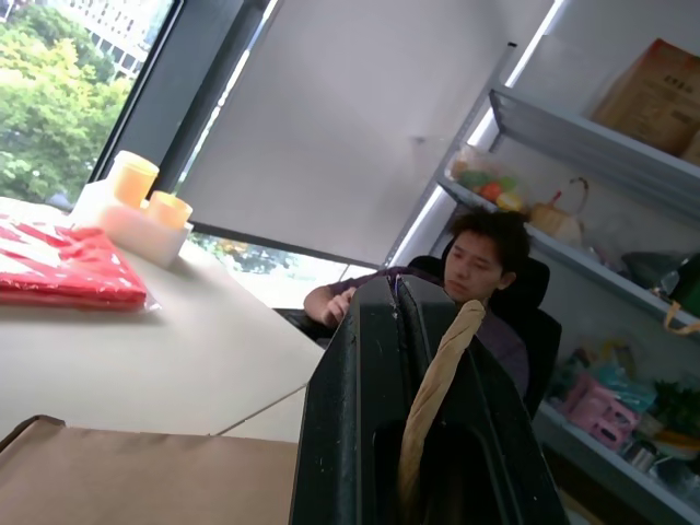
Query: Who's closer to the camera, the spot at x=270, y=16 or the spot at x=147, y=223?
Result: the spot at x=147, y=223
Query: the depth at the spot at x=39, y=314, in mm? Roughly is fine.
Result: 390 mm
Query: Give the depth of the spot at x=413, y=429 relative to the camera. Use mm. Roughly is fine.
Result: 56 mm
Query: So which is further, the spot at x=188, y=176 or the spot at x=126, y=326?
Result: the spot at x=188, y=176
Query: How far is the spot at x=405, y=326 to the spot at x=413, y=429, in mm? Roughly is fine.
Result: 22 mm
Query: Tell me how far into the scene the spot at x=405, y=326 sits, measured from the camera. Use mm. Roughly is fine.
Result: 75 mm
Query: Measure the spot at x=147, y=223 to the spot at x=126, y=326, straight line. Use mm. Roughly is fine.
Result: 219 mm
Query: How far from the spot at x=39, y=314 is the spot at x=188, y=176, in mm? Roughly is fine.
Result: 681 mm
